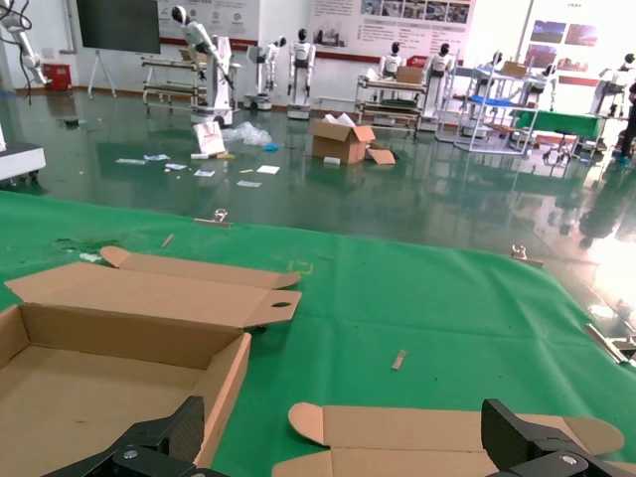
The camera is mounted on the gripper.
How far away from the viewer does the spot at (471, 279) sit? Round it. It's about 0.6 metres away.
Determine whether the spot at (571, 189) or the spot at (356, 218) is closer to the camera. The spot at (356, 218) is closer.
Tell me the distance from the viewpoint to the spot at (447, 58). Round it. Maybe 5.9 metres.
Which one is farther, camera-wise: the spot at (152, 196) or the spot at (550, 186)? The spot at (550, 186).
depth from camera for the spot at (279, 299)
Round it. Looks like 0.5 metres.
